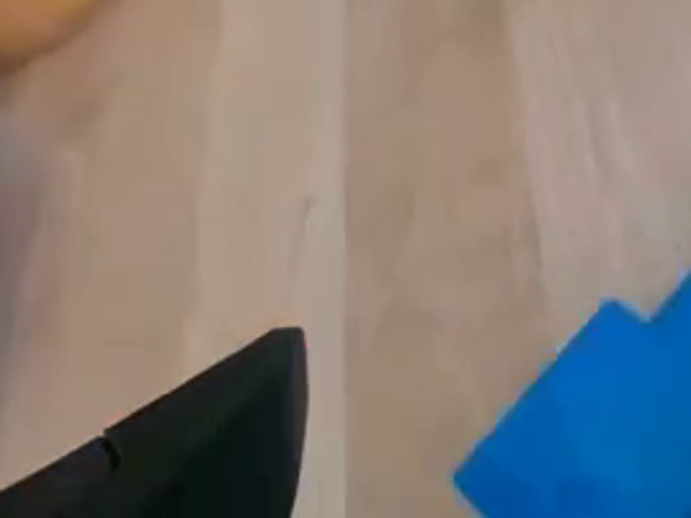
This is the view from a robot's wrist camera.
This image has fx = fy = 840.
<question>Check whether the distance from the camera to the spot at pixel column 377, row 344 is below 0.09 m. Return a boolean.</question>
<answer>False</answer>
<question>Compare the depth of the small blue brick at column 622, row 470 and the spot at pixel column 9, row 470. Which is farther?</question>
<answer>The spot at pixel column 9, row 470.</answer>
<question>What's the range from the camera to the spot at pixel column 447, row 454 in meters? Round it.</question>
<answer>0.17 m.</answer>
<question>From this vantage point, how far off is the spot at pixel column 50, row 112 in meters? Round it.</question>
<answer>0.30 m.</answer>
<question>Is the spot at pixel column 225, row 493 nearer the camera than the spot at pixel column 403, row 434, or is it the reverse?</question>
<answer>The spot at pixel column 225, row 493.</answer>
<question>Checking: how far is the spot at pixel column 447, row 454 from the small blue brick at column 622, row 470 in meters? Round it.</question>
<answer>0.06 m.</answer>
